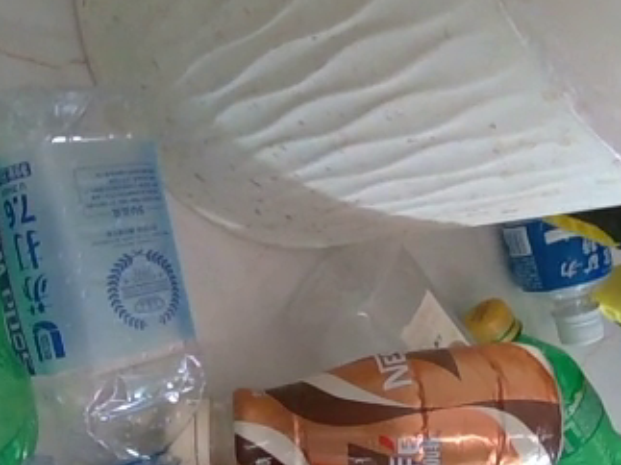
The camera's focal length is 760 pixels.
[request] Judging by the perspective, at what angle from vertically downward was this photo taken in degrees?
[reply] 41
